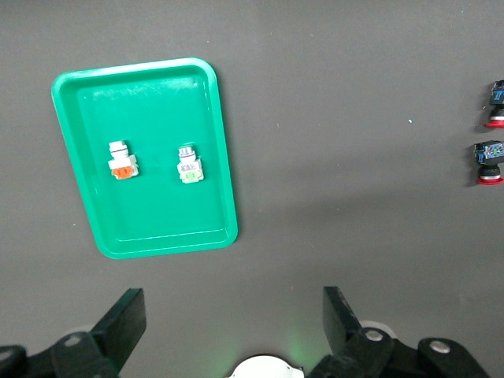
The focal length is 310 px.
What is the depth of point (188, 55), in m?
0.49
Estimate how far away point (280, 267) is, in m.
0.62
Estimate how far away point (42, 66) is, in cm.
49.3
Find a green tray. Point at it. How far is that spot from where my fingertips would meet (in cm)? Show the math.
Where the fingertips would meet: pixel (235, 307), depth ≈ 16.4 cm
Green tray: pixel (160, 106), depth ≈ 51.7 cm
Ahead = object depth − fingertip depth = 51.7 − 16.4 = 35.3 cm
Right of the fingertips ≈ -15.0 cm
Down from the fingertips ≈ -20.8 cm
Straight-line distance = √(ahead² + right² + down²) = √(35.3² + (-15.0)² + (-20.8)²) = 43.6 cm
